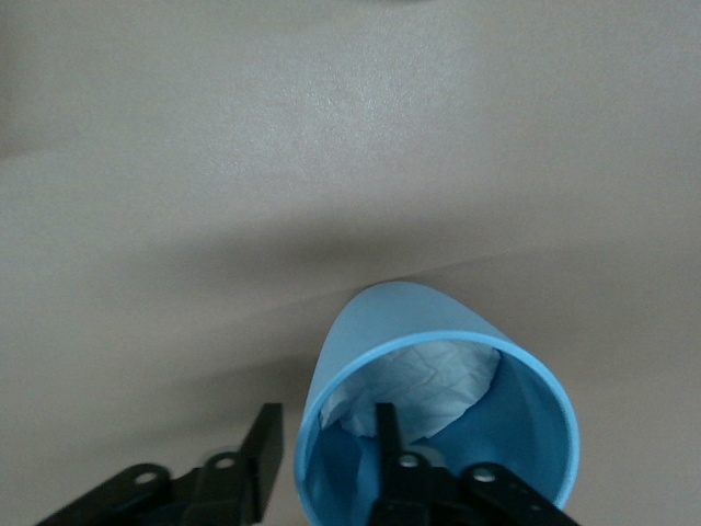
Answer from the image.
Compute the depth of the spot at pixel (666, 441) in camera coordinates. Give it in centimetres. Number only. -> 23.9
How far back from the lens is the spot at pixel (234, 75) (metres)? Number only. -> 0.189
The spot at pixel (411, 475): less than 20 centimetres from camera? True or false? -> True
